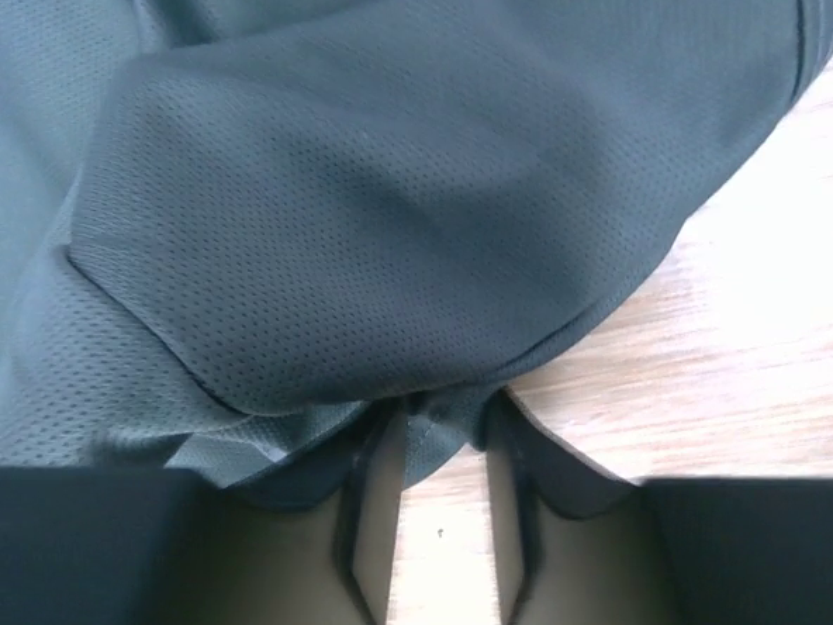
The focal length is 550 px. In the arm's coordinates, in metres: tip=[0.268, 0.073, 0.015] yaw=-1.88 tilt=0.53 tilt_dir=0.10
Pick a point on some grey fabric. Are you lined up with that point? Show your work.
Grey fabric: pixel (342, 201)
Spot straight below the gripper: (442, 395)
Gap right in the image ≈ -0.012 m
Gap up in the image ≈ 0.056 m
Image right, in the arm's axes = (cos(yaw), sin(yaw)) = (cos(-1.88), sin(-1.88)) = (-0.304, -0.953)
Image up, in the arm's axes = (-sin(yaw), cos(yaw)) = (0.953, -0.304)
Move = gap right * image right + gap up * image up = -0.012 * (-0.304, -0.953) + 0.056 * (0.953, -0.304) = (0.057, -0.006) m
New position = tip + move = (0.268, 0.073) + (0.057, -0.006) = (0.325, 0.067) m
Distance to move = sqrt(0.057^2 + (-0.006)^2) = 0.057 m
Lined up (within 0.02 m)? 0.057 >= 0.02, so no
